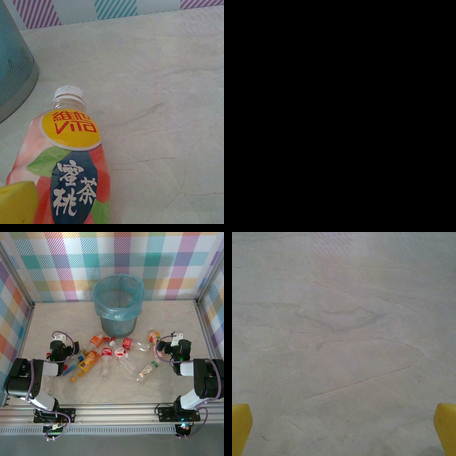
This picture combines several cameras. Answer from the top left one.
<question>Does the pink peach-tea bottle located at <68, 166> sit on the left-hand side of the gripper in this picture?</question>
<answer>Yep.</answer>
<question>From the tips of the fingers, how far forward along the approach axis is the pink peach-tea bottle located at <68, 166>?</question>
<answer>2.3 cm.</answer>
